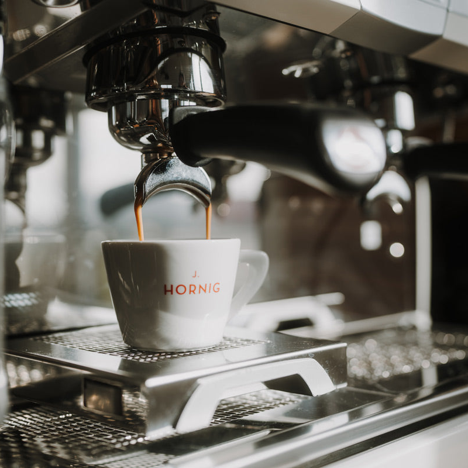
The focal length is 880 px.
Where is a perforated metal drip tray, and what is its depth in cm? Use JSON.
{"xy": [175, 376], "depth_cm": 44.8}
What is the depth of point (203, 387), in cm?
45.3
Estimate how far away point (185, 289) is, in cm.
48.9
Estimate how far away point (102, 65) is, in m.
0.517
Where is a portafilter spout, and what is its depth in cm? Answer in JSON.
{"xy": [172, 180], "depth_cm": 51.9}
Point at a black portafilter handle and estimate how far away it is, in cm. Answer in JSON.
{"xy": [287, 141], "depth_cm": 42.1}
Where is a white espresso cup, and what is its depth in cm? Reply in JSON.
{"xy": [179, 289], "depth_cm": 48.8}
